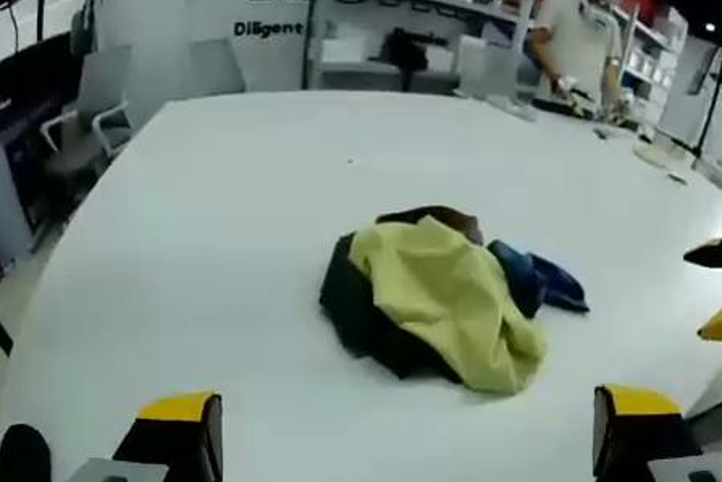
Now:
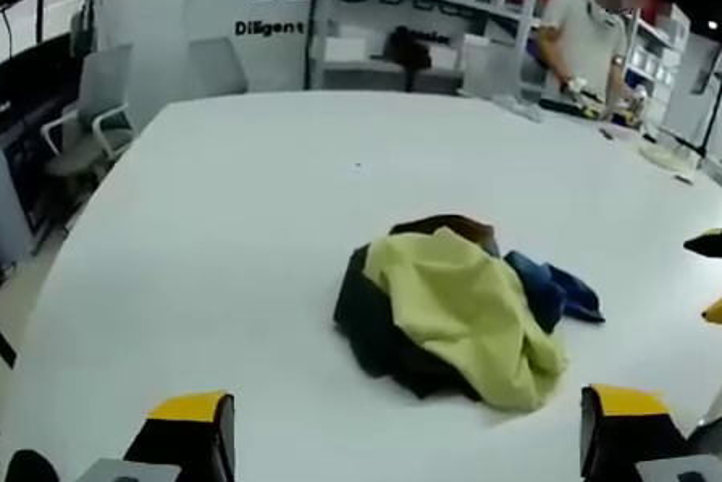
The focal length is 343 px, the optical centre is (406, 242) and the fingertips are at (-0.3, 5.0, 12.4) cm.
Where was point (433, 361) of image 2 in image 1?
[412, 341]
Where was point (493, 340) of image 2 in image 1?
[471, 322]
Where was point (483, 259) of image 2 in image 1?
[464, 246]
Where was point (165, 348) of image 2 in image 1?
[158, 338]
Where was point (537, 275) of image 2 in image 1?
[519, 264]
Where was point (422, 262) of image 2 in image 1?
[405, 248]
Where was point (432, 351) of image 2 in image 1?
[410, 331]
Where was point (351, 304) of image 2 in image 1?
[335, 289]
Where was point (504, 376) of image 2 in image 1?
[483, 358]
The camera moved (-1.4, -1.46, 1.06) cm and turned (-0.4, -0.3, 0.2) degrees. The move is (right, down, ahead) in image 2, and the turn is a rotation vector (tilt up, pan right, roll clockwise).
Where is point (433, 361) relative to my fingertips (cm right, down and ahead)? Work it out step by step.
Same point in image 1: (412, 341)
Lens distortion: too large to triangulate
Depth ≈ 25.4 cm
Right of the camera ≈ 2.1 cm
Down from the camera ≈ 9.2 cm
From the fingertips = (right, down, depth) − fingertips = (2.1, 9.2, 25.4) − (-0.3, 5.0, 12.4) = (2.4, 4.2, 13.0) cm
Between the fingers? no
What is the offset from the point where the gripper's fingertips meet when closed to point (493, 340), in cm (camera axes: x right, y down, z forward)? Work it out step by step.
Same point in image 1: (471, 322)
Lens distortion: too large to triangulate
Depth ≈ 26.9 cm
Right of the camera ≈ 7.2 cm
Down from the camera ≈ 8.1 cm
From the fingertips = (right, down, depth) − fingertips = (7.2, 8.1, 26.9) − (-0.3, 5.0, 12.4) = (7.5, 3.1, 14.5) cm
Between the fingers? no
